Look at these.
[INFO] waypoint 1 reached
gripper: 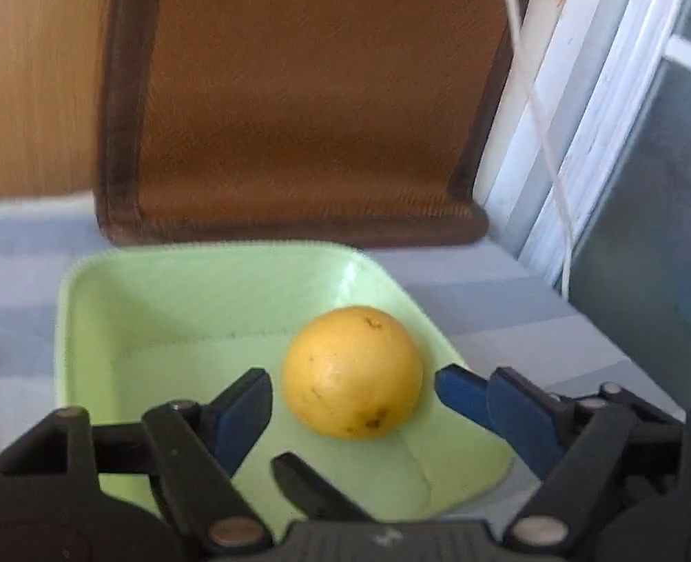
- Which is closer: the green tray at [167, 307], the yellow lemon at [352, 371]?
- the yellow lemon
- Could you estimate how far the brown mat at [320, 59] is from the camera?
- about 381 millimetres
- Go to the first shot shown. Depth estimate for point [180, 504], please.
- about 68 millimetres
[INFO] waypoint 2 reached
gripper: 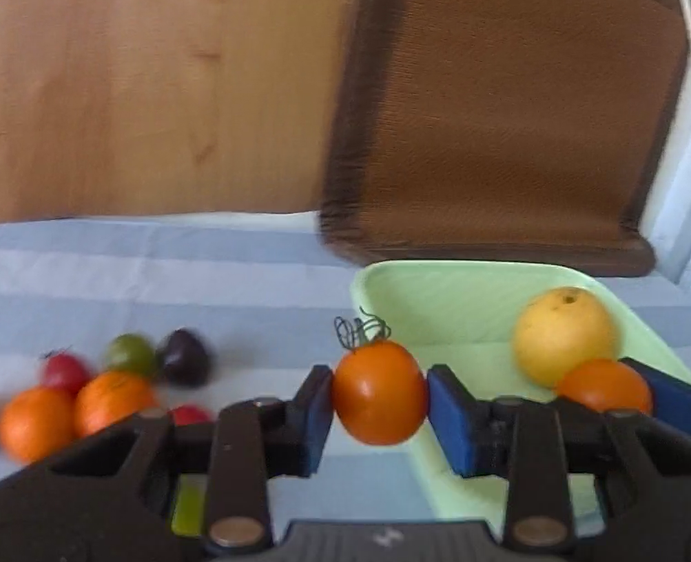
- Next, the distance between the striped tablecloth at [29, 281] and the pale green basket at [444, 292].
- about 278 millimetres
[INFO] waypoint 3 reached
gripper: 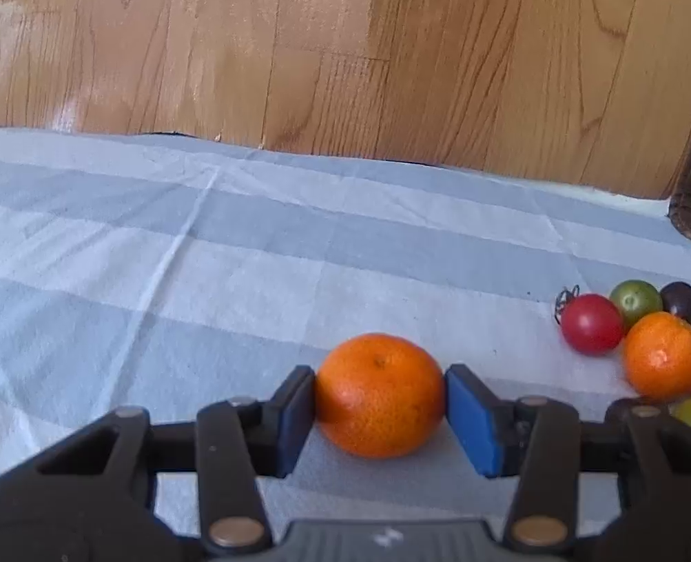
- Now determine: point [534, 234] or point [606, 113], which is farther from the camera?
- point [606, 113]
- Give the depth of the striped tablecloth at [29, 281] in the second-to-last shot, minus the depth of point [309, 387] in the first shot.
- 90 millimetres
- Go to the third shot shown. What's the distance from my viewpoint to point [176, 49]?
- about 355 millimetres
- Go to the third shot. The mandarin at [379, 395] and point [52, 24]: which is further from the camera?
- point [52, 24]
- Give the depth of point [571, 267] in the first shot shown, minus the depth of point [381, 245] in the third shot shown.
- 263 millimetres
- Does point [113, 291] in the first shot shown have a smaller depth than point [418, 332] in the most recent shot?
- nope
